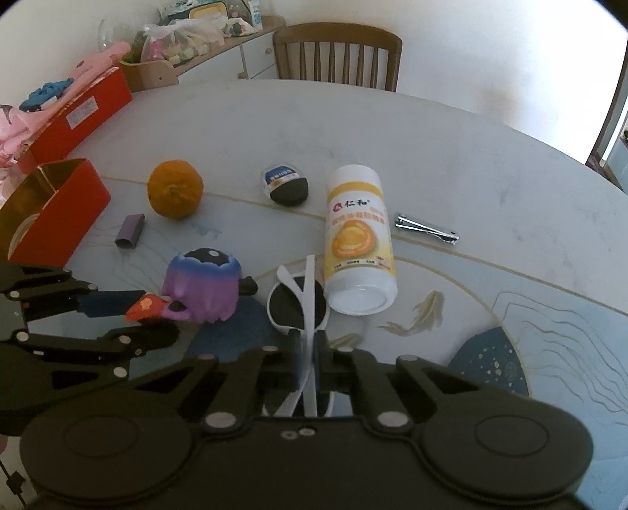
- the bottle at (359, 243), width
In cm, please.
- 4.1 cm.
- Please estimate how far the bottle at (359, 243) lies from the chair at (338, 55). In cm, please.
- 99.0 cm.
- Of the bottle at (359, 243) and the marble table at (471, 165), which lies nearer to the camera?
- The bottle.
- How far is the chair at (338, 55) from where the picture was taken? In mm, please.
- 827 mm.
